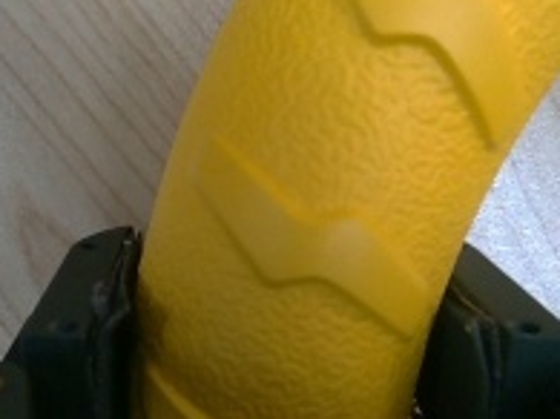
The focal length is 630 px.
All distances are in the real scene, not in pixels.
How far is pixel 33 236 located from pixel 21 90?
0.025m

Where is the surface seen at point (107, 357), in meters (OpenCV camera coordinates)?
(-0.019, 0.017, 0.068)

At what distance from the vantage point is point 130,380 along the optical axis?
7.2cm

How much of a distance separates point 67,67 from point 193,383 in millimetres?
64

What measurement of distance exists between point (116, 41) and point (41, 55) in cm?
1.3

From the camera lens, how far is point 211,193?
61 millimetres

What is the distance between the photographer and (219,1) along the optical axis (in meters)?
0.104

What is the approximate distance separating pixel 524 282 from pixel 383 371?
0.057 m

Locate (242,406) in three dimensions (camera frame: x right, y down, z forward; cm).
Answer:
(-0.4, 2.0, 6.2)

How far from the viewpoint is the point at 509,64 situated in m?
0.060

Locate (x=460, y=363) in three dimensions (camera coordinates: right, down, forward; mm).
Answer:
(21, 18, 73)

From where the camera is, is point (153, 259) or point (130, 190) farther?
point (130, 190)

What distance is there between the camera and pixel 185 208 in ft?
0.206

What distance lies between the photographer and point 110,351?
0.068 meters

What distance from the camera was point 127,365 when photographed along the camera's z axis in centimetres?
7.2

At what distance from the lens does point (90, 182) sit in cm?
10.6

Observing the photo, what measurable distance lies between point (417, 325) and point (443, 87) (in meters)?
0.024

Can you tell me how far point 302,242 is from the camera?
5.8cm

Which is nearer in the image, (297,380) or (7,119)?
(297,380)
